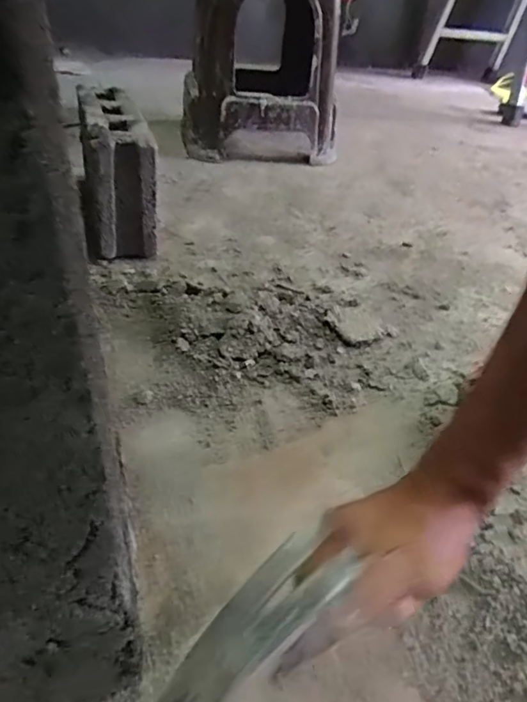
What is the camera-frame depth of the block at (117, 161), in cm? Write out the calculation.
Edge pixels: (115, 87), (123, 258)
True size across the line of sight ≈ 30.9 cm
Size in the image = √((123 - 115)² + (258 - 87)²) = 171 px
Focal length ≈ 490 px
Distance from the camera = focal length · true size / size in the image = 490 · 30.9 / 171 = 88.5 cm
